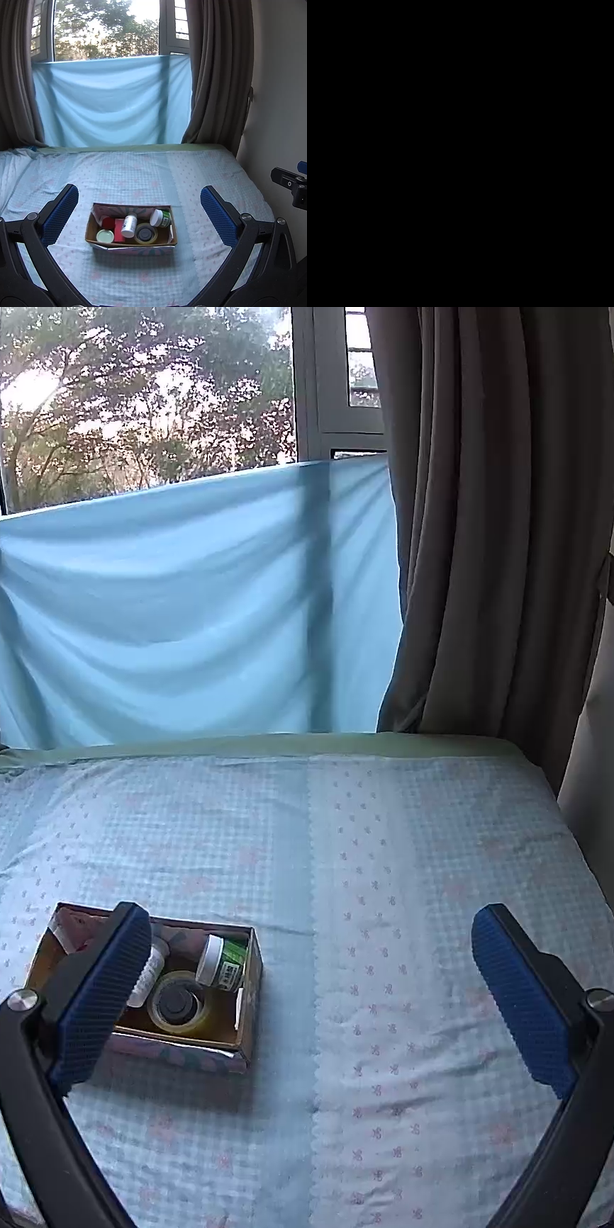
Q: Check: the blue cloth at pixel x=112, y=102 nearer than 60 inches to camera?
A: yep
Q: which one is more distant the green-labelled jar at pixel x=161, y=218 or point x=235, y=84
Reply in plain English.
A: Ranking the green-labelled jar at pixel x=161, y=218 and point x=235, y=84 by depth, the farther comes out as point x=235, y=84.
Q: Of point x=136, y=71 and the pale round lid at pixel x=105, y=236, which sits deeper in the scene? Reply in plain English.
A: For point x=136, y=71 versus the pale round lid at pixel x=105, y=236, the deeper object is point x=136, y=71.
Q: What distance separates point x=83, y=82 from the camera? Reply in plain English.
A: Point x=83, y=82 has a depth from the camera of 35.1 inches.
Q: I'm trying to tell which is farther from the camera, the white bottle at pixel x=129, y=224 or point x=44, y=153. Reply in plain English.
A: Given the white bottle at pixel x=129, y=224 and point x=44, y=153, the farther one from the lens is point x=44, y=153.
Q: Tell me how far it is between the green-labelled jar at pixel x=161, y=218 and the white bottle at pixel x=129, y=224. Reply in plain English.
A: The 3D distance between the green-labelled jar at pixel x=161, y=218 and the white bottle at pixel x=129, y=224 comes to 4.6 inches.
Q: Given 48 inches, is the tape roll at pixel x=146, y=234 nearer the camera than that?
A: yep
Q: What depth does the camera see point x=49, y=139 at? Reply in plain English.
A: The estimated depth of point x=49, y=139 from the camera is 44.2 inches.
